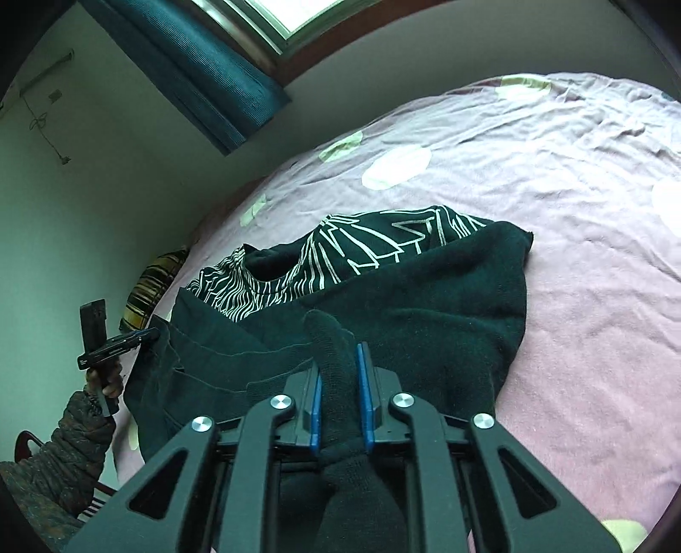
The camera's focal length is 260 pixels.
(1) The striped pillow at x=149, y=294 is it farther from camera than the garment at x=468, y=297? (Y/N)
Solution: Y
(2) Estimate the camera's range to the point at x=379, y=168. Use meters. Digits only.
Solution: 0.352
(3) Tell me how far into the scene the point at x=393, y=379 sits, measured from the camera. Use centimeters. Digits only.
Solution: 9.3
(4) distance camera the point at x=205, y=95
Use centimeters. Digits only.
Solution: 49.9
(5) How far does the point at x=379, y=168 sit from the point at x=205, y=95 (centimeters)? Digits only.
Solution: 58.0
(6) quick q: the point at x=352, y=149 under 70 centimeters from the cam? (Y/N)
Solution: Y
